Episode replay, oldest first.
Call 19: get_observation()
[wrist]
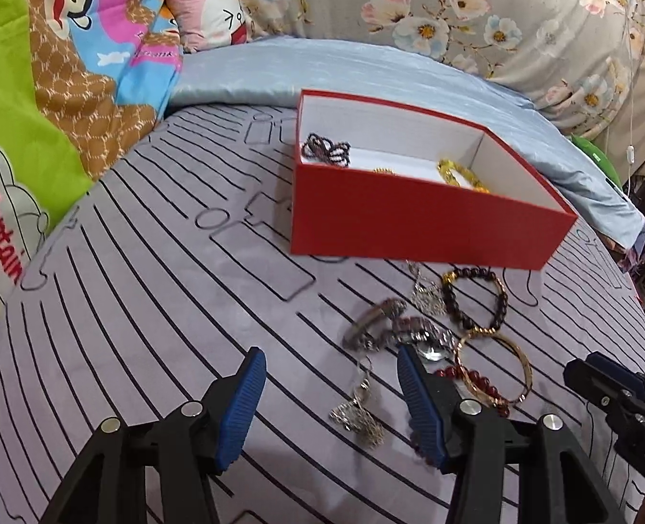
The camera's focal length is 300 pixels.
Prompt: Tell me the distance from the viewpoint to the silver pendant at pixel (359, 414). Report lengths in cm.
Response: About 12.7cm

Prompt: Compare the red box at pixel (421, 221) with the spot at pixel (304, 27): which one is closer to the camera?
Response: The red box at pixel (421, 221)

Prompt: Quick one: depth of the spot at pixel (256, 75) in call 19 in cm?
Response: About 41.7cm

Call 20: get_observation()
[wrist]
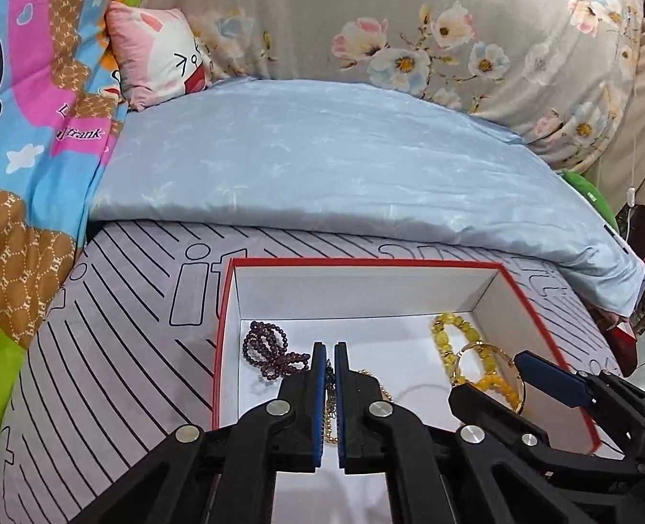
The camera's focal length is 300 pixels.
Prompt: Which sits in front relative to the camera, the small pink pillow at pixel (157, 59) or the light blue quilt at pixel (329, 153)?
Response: The light blue quilt

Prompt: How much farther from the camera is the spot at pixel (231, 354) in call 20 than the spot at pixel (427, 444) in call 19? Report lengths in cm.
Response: 9.8cm

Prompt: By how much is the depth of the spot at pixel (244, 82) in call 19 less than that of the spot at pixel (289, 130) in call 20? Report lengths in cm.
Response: 11.8cm

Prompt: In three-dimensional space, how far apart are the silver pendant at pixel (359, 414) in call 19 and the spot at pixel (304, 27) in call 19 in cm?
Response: About 123.7cm

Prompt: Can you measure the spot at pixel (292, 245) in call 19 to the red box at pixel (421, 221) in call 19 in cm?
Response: About 8.3cm

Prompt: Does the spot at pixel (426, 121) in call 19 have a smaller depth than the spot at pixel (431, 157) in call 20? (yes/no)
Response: Yes

